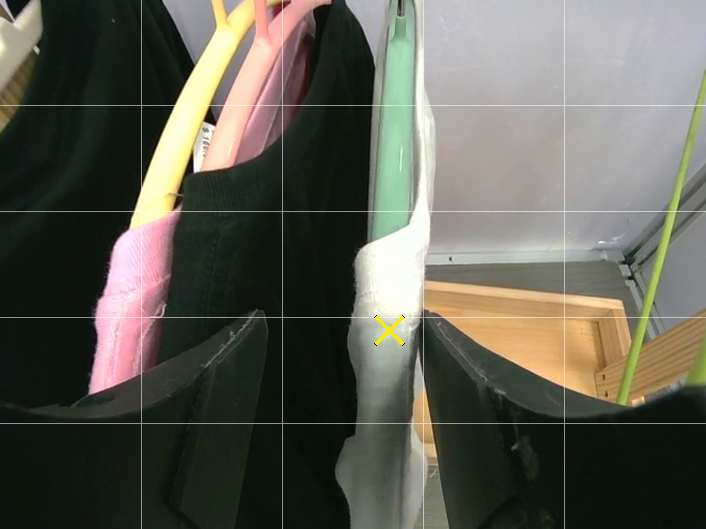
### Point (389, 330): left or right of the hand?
right

